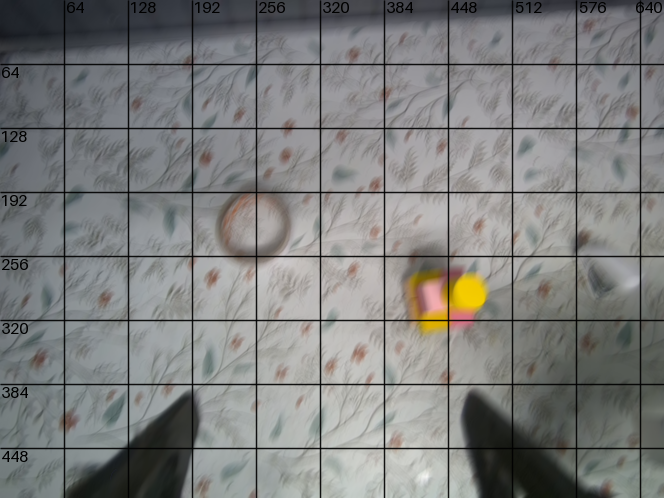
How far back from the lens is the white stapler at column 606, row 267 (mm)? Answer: Somewhere near 324 mm.
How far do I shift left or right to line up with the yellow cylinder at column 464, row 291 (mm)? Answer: Close to 126 mm to the right.
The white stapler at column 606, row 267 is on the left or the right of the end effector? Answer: It's right for the white stapler at column 606, row 267.
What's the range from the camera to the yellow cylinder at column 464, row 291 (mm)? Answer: Close to 258 mm.
